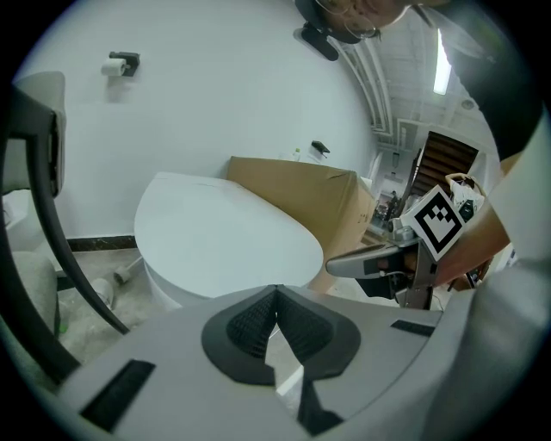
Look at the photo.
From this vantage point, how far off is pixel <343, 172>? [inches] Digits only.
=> 12.2
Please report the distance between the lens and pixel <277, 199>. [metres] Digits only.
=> 0.484
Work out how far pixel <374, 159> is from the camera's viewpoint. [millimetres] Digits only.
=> 3022
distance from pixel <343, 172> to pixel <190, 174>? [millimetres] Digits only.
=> 810
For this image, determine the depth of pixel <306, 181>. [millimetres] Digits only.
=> 396
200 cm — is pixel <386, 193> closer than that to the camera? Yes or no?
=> no
